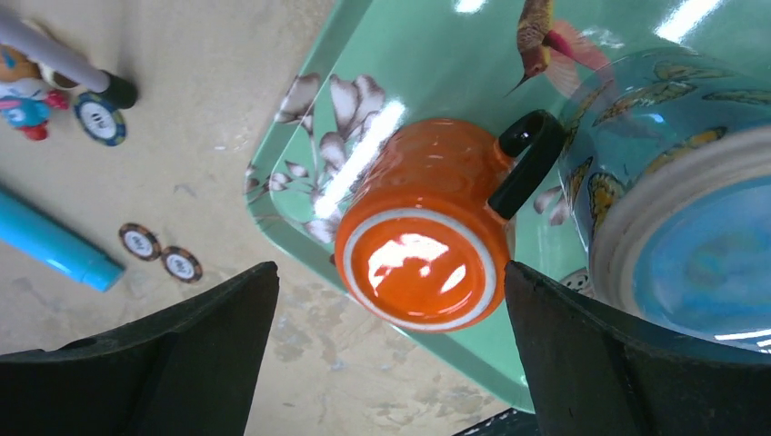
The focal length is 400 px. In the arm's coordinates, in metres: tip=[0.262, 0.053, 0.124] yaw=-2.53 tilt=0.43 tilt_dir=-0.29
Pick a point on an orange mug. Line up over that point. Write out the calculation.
Orange mug: at (421, 245)
Where the gripper would land: (405, 256)
Error right in the picture ≈ 0.007 m
Error up in the picture ≈ 0.007 m
Picture right, in the arm's axes = (cos(yaw), sin(yaw)) = (cos(-2.53), sin(-2.53)) = (-0.819, -0.574)
Picture up, in the arm's axes = (-sin(yaw), cos(yaw)) = (0.574, -0.819)
Move = error right × picture right + error up × picture up = 0.007 × (-0.819, -0.574) + 0.007 × (0.574, -0.819) = (-0.002, -0.010) m
New position = tip + move = (0.262, 0.053) + (-0.002, -0.010) = (0.260, 0.043) m
Distance to move = √((-0.002)² + (-0.010)²) = 0.010 m
Lined up already (within 0.02 m)? 0.010 < 0.02, so yes
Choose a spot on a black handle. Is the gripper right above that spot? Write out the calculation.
Black handle: at (542, 138)
Where the gripper would land: (405, 256)
Error right in the picture ≈ 0.050 m
Error up in the picture ≈ 0.049 m
Picture right, in the arm's axes = (cos(yaw), sin(yaw)) = (cos(-2.53), sin(-2.53)) = (-0.819, -0.574)
Picture up, in the arm's axes = (-sin(yaw), cos(yaw)) = (0.574, -0.819)
Move = error right × picture right + error up × picture up = 0.050 × (-0.819, -0.574) + 0.049 × (0.574, -0.819) = (-0.013, -0.069) m
New position = tip + move = (0.262, 0.053) + (-0.013, -0.069) = (0.249, -0.016) m
Distance to move = √((-0.013)² + (-0.069)²) = 0.070 m
Lined up (within 0.02 m)? 0.070 ≥ 0.02, so no
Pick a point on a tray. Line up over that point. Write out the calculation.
Tray: at (418, 59)
Where the gripper would land: (405, 256)
Error right in the picture ≈ -0.014 m, ignoring height (the point only appears right of the landing spot because of the viewpoint)
Error up in the picture ≈ 0.073 m
Picture right, in the arm's axes = (cos(yaw), sin(yaw)) = (cos(-2.53), sin(-2.53)) = (-0.819, -0.574)
Picture up, in the arm's axes = (-sin(yaw), cos(yaw)) = (0.574, -0.819)
Move = error right × picture right + error up × picture up = -0.014 × (-0.819, -0.574) + 0.073 × (0.574, -0.819) = (0.053, -0.052) m
New position = tip + move = (0.262, 0.053) + (0.053, -0.052) = (0.315, 0.001) m
Distance to move = √(0.053² + (-0.052)²) = 0.074 m
Lined up already (within 0.02 m)? 0.074 ≥ 0.02, so no
